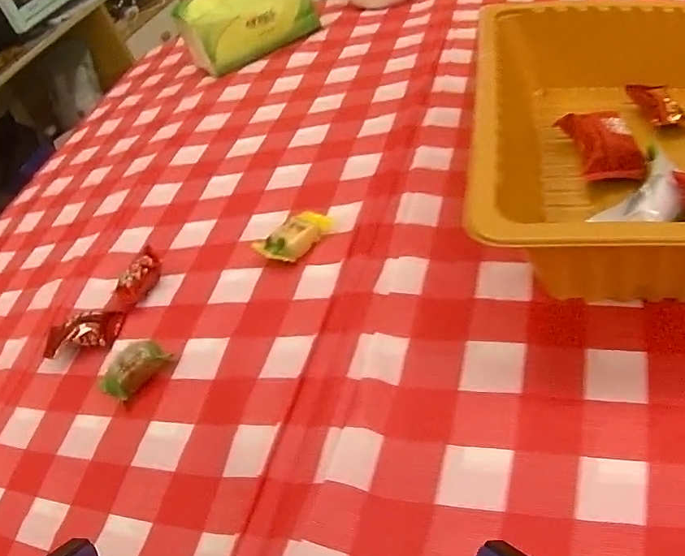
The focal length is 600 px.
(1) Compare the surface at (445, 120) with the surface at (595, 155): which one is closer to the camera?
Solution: The surface at (595, 155)
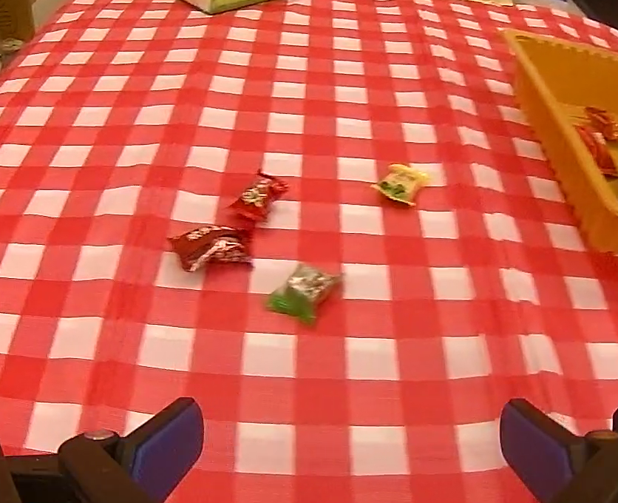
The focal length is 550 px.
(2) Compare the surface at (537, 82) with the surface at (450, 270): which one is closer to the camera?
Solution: The surface at (450, 270)
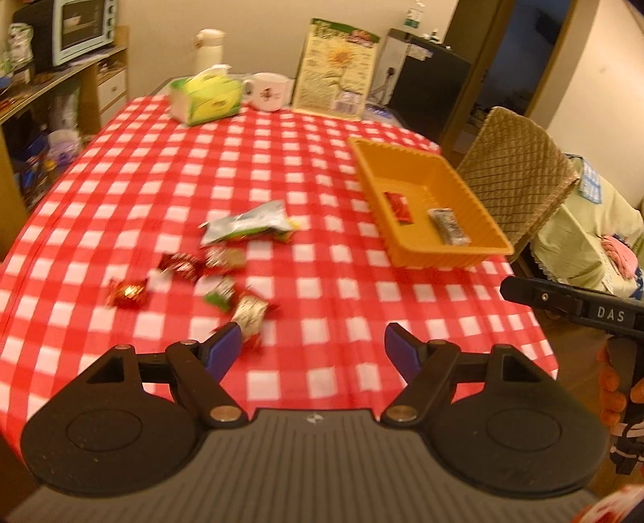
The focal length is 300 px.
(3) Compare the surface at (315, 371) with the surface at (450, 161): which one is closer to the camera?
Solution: The surface at (315, 371)
